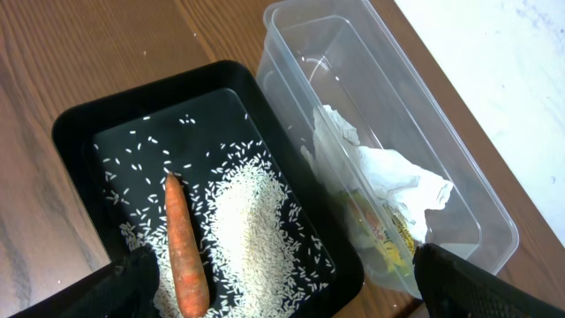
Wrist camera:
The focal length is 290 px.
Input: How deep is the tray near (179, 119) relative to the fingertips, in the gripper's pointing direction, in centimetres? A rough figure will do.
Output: 22
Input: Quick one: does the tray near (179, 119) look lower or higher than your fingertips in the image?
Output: higher
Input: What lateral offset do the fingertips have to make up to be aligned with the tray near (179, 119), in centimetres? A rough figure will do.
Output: left by 11
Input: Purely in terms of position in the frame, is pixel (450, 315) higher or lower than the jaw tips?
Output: lower
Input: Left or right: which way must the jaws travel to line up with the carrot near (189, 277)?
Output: left
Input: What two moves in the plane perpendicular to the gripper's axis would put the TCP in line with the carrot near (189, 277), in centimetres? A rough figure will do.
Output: left by 8 / down by 12
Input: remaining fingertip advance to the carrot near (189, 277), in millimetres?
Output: 101
